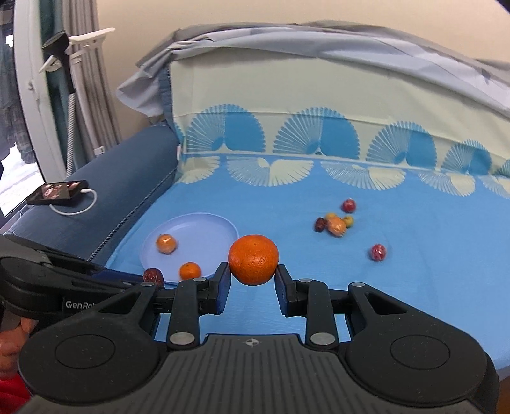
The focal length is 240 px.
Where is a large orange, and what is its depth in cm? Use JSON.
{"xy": [254, 260], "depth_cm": 13.5}
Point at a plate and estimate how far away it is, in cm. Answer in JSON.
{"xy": [207, 226], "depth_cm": 51.9}
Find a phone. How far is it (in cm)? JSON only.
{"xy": [59, 191], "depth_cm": 37.7}
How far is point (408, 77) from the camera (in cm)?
54.9
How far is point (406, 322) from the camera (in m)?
0.057
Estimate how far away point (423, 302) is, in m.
0.301
